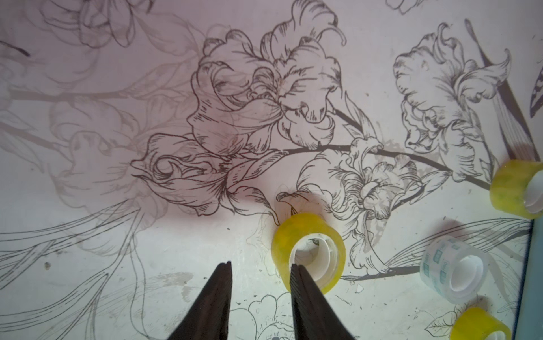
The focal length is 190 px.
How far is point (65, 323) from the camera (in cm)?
11.0
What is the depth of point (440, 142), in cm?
14.9
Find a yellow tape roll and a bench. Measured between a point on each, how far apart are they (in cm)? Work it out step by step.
Yellow tape roll: at (308, 228), depth ≈ 11.9 cm
Bench: at (117, 258), depth ≈ 11.1 cm
Gap in the image plane ≈ 11.3 cm
Depth gap = 11.9 − 11.1 = 0.8 cm
Distance = √(gap in the image plane² + depth gap²) = √(11.3² + 0.8²) = 11.3 cm
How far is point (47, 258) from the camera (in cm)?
10.3
